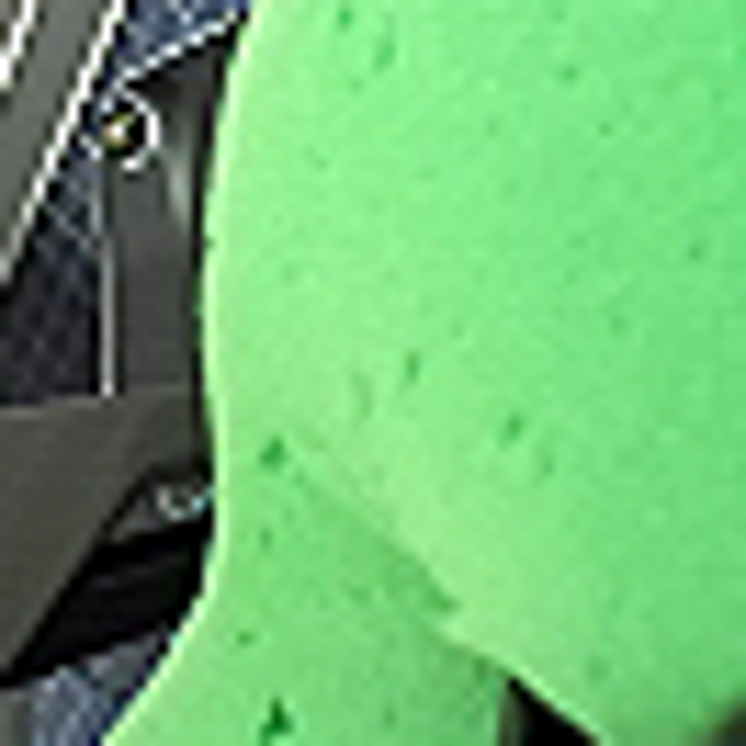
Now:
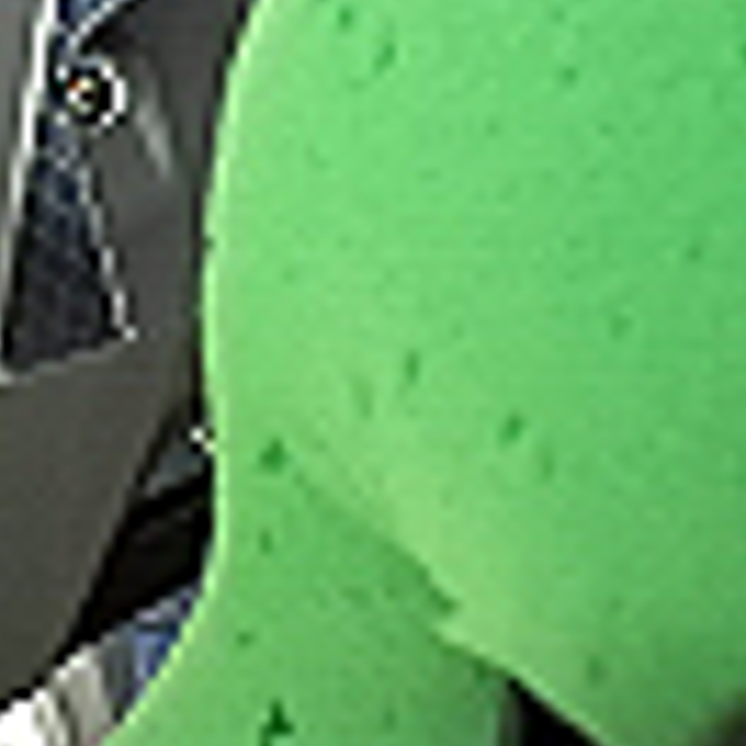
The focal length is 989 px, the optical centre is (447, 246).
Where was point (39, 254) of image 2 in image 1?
[39, 269]
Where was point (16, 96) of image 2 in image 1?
[54, 114]
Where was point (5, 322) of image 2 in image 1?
out of view
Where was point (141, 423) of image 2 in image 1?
[118, 471]
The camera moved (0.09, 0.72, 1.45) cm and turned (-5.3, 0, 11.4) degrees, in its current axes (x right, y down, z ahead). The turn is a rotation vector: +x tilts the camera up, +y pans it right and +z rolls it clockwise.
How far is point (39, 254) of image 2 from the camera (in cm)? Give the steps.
Match in image 1: (39, 269)
Lens distortion: small
With the camera's turn undone = (39, 269) rotated by (5.3, 0, -11.4) degrees = (43, 258)
Shift in x = 43 - 39 = 4 px, too small to triangulate
Depth by eye ≈ 126.4 cm
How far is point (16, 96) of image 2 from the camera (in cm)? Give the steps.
Match in image 1: (54, 114)
Lens distortion: small
With the camera's turn undone = (54, 114) rotated by (5.3, 0, -11.4) degrees = (21, 102)
Shift in y = 102 - 96 = 6 px, too small to triangulate
Depth by eye ≈ 122.7 cm
